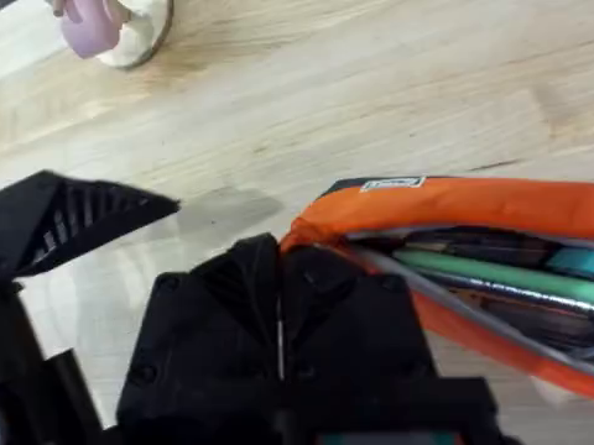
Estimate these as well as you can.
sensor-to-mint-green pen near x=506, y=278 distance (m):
0.261
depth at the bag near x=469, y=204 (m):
0.234
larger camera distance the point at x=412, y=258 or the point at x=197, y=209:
point at x=197, y=209
